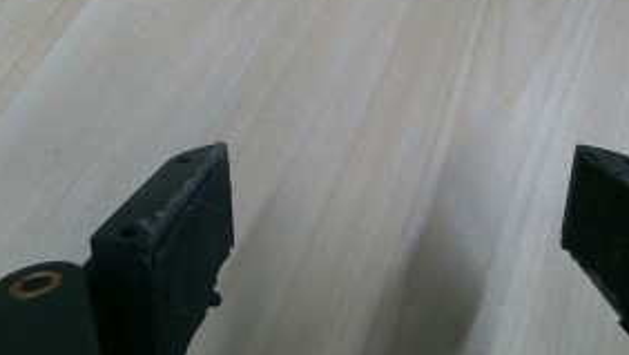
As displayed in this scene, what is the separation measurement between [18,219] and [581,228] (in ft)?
0.41

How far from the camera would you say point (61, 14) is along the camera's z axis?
13.5 cm

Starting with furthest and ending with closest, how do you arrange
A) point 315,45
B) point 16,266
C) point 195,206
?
1. point 315,45
2. point 16,266
3. point 195,206

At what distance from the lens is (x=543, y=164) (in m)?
0.13

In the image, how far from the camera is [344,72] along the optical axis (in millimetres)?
137

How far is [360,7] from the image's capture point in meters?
0.14

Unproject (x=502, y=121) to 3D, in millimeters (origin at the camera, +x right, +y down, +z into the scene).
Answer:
(55, -16, 137)

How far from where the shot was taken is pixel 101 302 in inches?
2.66

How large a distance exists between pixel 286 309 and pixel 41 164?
0.07 meters

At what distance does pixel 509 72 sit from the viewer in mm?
141

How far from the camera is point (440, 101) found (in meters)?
0.14

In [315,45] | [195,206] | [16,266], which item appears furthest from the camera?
[315,45]

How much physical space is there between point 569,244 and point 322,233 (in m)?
0.06

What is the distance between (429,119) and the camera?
0.14 metres

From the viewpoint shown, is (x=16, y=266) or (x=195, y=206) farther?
(x=16, y=266)

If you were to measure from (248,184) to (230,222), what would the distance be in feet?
0.10

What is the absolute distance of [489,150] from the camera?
13.4cm

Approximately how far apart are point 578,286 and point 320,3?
108mm

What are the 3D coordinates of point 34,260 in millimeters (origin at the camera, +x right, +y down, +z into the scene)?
(-64, 19, 118)

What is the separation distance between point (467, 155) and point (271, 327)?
2.72 inches

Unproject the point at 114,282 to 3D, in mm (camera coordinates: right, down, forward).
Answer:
(-26, 14, 67)

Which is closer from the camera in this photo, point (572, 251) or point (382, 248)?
point (572, 251)

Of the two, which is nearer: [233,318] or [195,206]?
[195,206]
